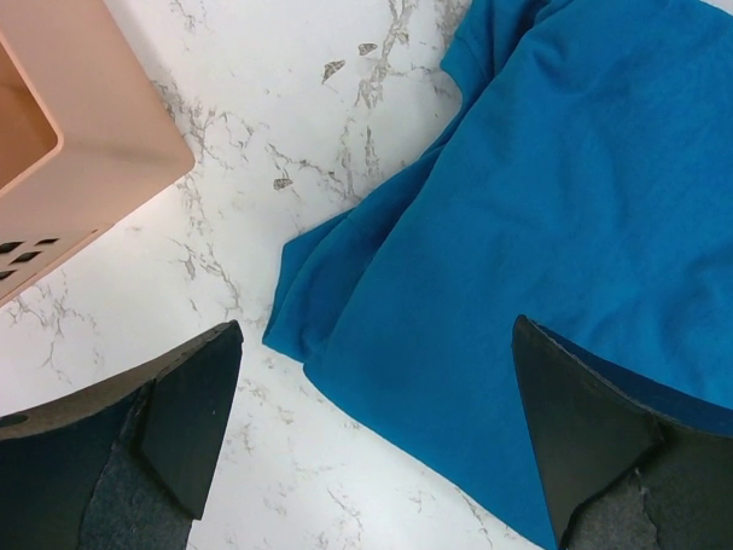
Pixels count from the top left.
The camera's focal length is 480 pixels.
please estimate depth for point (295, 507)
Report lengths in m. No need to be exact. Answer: I'd say 0.28 m.
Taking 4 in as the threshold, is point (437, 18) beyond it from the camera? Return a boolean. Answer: True
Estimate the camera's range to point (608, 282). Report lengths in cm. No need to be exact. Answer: Approximately 20 cm.
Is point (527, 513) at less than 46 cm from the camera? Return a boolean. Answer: True
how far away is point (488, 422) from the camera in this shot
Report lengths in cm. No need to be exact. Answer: It's roughly 21 cm from the lens.
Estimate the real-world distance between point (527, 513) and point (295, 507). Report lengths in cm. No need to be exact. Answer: Roughly 14 cm.
